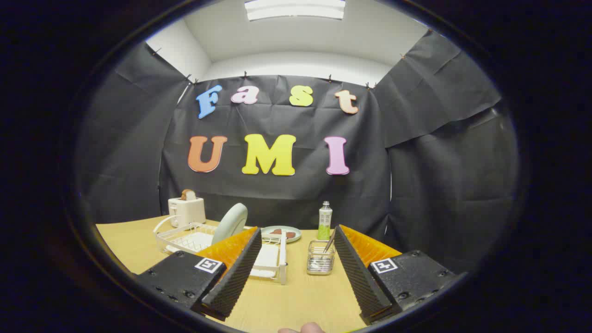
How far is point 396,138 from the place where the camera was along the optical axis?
0.903m

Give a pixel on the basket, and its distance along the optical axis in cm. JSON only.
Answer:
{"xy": [320, 262], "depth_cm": 31.0}

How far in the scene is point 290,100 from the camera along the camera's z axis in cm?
104.0

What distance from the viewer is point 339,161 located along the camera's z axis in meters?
1.003

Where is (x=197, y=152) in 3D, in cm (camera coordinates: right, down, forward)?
(-73.9, -14.3, 87.5)

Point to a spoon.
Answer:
(329, 243)

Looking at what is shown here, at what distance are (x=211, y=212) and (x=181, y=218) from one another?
1.202ft

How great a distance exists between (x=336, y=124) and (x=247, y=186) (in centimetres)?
81.5

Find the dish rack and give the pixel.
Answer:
(185, 240)

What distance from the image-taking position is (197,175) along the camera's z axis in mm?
858

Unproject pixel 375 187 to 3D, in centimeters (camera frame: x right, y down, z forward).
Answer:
(54.6, 14.0, 97.7)

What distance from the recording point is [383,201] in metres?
0.961

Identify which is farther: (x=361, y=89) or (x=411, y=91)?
(x=361, y=89)

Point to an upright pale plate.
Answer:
(231, 222)

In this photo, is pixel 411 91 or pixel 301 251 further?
pixel 411 91

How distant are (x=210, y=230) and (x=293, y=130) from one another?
0.871 metres

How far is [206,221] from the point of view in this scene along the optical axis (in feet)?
2.363

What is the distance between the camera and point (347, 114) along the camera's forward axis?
108.4cm

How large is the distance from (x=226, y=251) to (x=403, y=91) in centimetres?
127.5

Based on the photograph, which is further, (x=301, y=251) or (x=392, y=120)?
(x=392, y=120)

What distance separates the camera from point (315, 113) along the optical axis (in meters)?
1.060
